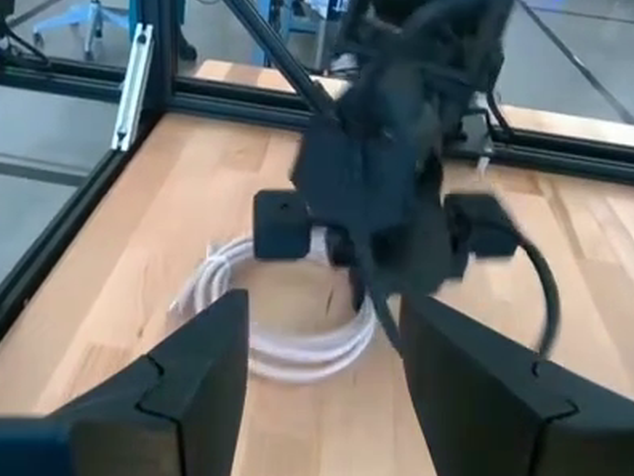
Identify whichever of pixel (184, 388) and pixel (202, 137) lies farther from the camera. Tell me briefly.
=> Farther: pixel (202, 137)
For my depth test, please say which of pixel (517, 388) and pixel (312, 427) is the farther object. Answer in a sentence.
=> It would be pixel (312, 427).
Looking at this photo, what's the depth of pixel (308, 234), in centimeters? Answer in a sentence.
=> The camera is 34.8 cm from pixel (308, 234).
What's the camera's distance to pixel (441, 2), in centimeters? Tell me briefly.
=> Estimated at 26.4 cm.
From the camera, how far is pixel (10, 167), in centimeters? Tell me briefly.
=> Approximately 186.6 cm.
